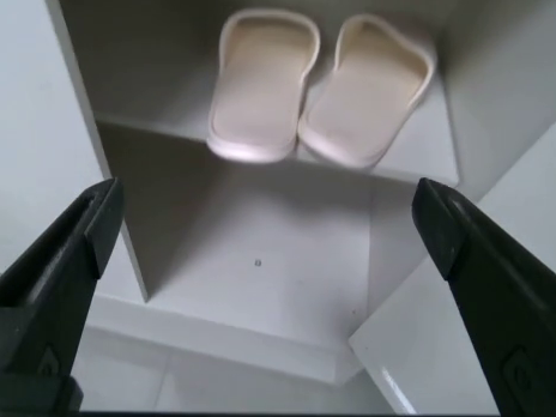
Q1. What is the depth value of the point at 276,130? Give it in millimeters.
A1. 324 mm.

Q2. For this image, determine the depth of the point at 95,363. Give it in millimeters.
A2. 557 mm.

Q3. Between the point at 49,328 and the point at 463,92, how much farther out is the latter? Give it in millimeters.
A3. 249 mm.

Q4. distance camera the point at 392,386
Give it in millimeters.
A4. 406 mm.

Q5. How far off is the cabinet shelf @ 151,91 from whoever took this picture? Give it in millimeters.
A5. 353 mm.

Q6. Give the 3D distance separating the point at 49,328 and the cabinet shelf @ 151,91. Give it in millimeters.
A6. 313 mm.

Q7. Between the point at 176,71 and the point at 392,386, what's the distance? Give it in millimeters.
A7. 382 mm.

